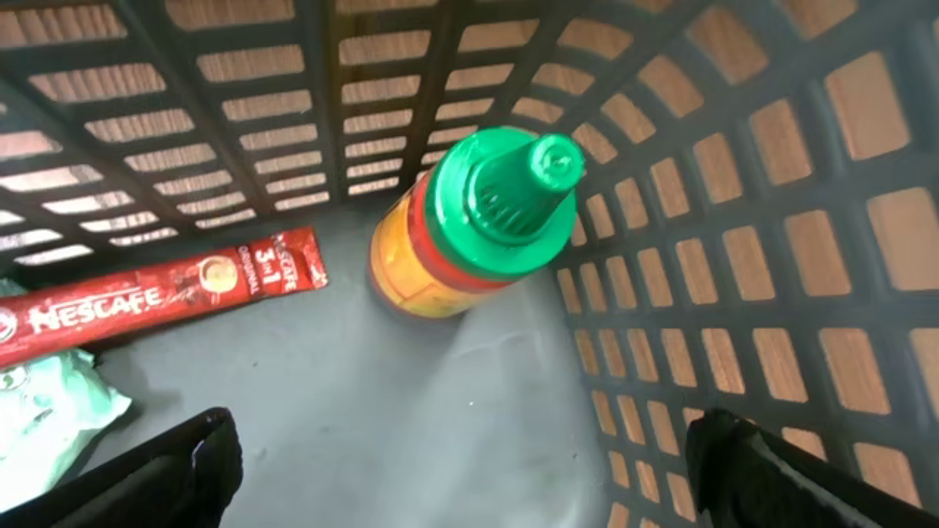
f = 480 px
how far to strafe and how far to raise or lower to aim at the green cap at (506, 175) Right: 0.009 metres, then up: 0.043 metres
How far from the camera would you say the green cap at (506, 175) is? 0.106 metres
